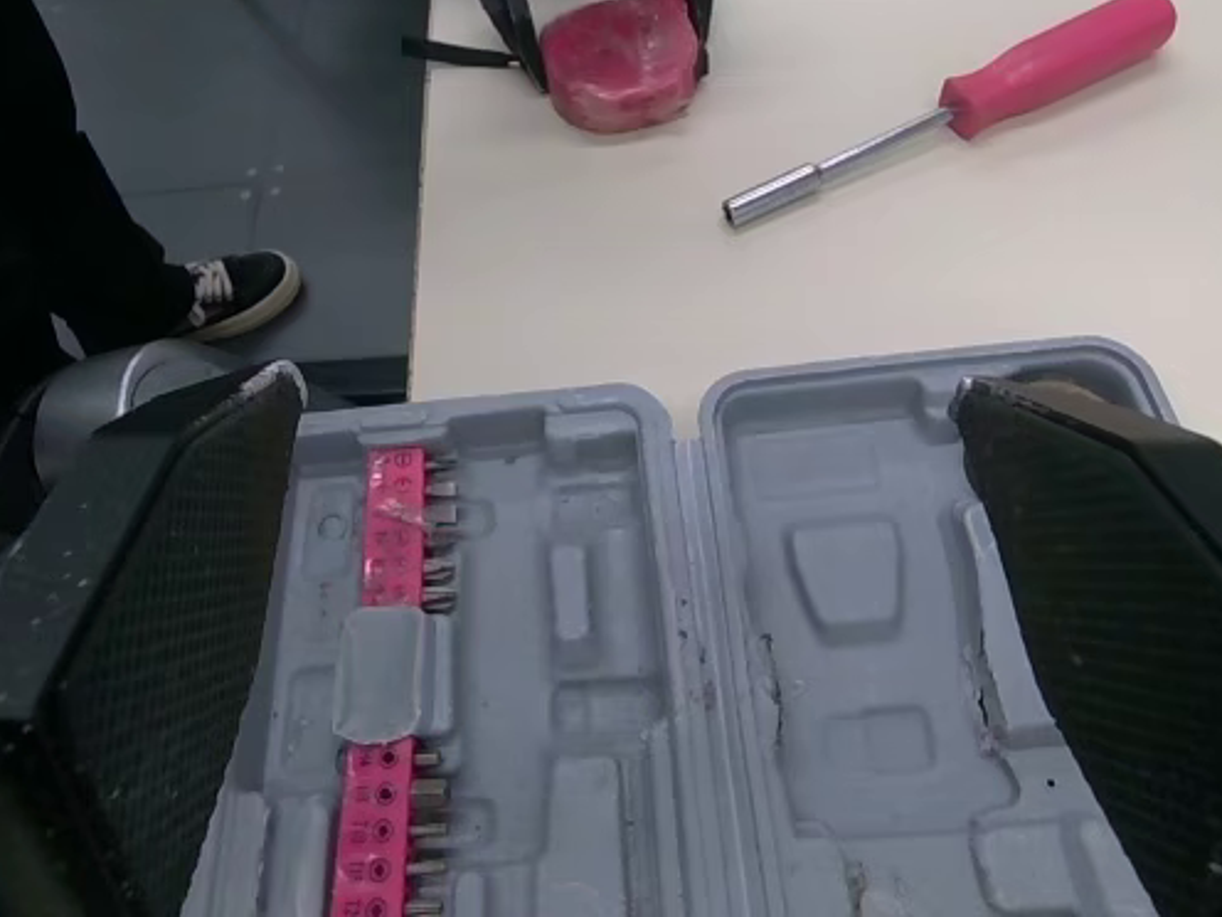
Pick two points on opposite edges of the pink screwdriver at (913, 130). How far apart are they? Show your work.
Actual size: about 16.6 cm
Opposite edges: (726, 219), (1174, 8)
Apparent size = sqrt((1174 - 726)^2 + (219 - 8)^2) = 495 px
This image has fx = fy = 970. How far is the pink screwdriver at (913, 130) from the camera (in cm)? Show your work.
Depth = focal length * actual size / apparent size = 970 * 16.6 / 495 = 32.5 cm
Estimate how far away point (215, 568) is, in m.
0.07
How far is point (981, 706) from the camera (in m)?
0.22
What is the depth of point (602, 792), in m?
0.21
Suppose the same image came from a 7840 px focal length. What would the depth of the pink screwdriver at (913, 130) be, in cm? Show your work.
Depth = focal length * actual size / apparent size = 7840 * 16.6 / 495 = 262.9 cm
